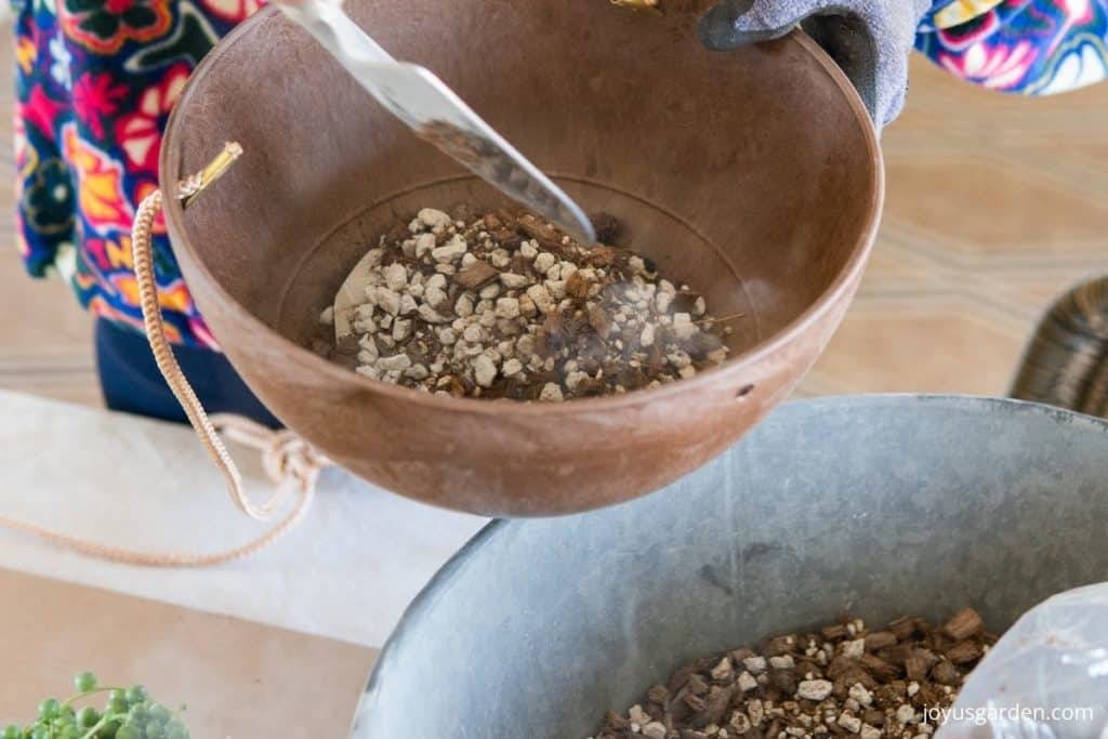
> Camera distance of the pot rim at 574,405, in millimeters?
The depth is 691 mm.
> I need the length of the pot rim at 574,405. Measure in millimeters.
I'd say 250 mm.
